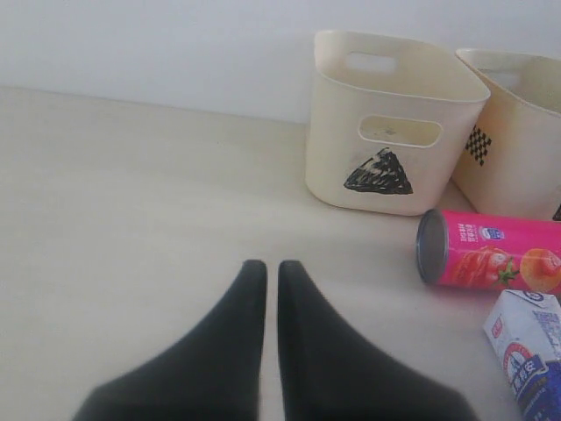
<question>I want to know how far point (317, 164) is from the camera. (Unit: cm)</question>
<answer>47.4</answer>
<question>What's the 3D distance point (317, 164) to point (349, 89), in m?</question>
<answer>0.098</answer>
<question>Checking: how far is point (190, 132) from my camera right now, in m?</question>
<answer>0.621</answer>
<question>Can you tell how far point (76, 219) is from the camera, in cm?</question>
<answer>42.9</answer>
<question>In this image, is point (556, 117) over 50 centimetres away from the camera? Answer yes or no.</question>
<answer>No</answer>
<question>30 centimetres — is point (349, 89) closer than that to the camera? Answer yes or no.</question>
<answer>No</answer>
